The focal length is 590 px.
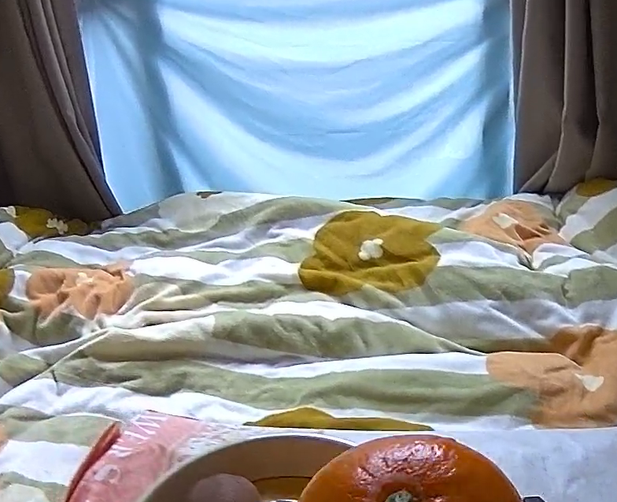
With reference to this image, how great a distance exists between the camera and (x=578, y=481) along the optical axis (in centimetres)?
35.4

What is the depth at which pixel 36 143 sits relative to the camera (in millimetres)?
1506

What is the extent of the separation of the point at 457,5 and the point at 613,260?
0.783m

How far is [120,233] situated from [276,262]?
1.667 feet

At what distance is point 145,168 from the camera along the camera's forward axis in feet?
5.557

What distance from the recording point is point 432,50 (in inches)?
57.78

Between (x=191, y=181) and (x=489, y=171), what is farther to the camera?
(x=191, y=181)

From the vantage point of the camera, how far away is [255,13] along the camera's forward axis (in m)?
1.494

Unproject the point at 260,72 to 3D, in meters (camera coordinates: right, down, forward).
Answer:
(-0.140, -0.488, 1.555)

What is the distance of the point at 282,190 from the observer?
5.408ft

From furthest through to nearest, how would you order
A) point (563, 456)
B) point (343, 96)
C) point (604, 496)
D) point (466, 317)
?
point (343, 96) → point (466, 317) → point (563, 456) → point (604, 496)

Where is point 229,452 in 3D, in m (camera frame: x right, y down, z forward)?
(-0.058, 0.137, 0.390)

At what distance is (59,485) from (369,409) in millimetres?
433

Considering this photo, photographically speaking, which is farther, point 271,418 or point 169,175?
point 169,175

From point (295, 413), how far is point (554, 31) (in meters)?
0.981

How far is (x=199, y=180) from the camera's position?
168.3cm

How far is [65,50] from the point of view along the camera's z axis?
144.7 centimetres

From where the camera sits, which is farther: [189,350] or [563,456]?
[189,350]

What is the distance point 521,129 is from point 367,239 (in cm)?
54.1

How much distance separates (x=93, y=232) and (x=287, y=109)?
1.992 feet

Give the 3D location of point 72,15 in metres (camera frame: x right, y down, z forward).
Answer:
(-0.652, -0.662, 1.422)

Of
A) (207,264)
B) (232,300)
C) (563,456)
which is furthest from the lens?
(207,264)

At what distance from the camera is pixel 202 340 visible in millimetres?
907
